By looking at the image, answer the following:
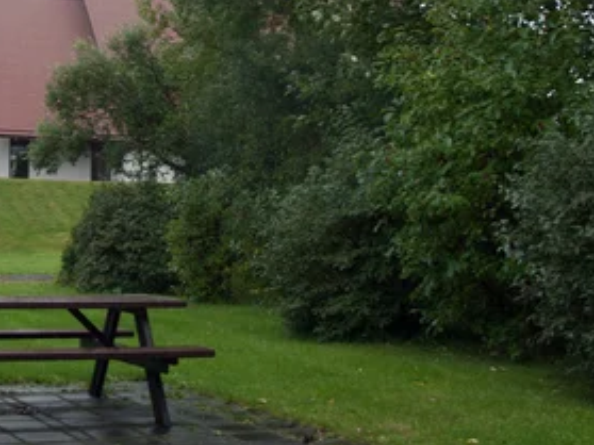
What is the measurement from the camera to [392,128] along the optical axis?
42.5ft

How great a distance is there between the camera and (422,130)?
12249 mm

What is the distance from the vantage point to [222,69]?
2114 cm

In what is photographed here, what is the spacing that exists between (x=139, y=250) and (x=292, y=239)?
7.32 m

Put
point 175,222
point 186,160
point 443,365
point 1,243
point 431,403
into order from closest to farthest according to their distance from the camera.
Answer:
1. point 431,403
2. point 443,365
3. point 175,222
4. point 186,160
5. point 1,243

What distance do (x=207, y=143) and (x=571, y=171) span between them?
44.6 ft

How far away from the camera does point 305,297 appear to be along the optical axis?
13500 millimetres

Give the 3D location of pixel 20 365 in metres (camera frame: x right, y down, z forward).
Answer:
(-2.45, 1.26, 10.67)

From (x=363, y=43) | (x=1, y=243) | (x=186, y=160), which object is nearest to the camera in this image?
(x=363, y=43)

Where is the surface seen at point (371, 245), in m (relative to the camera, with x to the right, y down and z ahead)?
(0.84, 0.26, 13.38)

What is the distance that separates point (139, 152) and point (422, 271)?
14692 mm

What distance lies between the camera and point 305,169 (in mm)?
18829

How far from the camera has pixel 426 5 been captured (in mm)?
14817

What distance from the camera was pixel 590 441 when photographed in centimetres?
729

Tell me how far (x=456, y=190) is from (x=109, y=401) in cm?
435

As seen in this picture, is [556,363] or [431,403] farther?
[556,363]

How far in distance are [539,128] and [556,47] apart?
1267 millimetres

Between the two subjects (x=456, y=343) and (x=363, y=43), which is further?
(x=363, y=43)

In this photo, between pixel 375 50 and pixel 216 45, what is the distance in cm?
737

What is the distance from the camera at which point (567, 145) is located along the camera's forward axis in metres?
9.61

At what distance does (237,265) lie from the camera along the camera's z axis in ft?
61.2

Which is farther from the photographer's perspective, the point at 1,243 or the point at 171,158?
the point at 1,243

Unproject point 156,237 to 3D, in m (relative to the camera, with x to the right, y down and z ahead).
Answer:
(-2.40, 0.25, 20.43)
